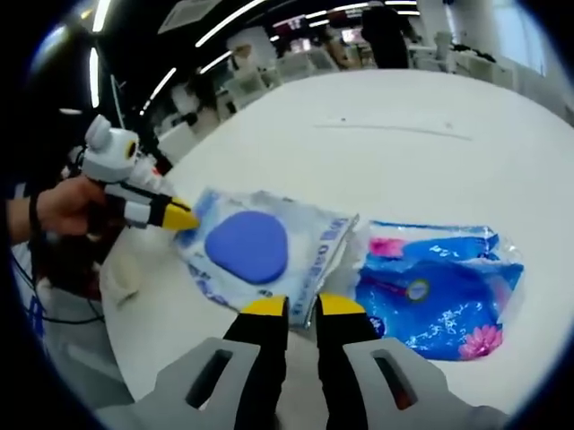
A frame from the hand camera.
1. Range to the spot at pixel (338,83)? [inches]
21.2
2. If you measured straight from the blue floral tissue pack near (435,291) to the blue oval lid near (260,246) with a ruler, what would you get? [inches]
5.9
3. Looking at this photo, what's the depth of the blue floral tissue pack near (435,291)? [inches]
3.5
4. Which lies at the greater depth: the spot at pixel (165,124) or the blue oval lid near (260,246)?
spot at pixel (165,124)
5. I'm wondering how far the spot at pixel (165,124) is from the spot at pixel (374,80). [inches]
156.6
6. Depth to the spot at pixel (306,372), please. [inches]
3.9
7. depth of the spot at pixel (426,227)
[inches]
5.4
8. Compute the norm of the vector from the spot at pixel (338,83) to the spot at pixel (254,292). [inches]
26.2
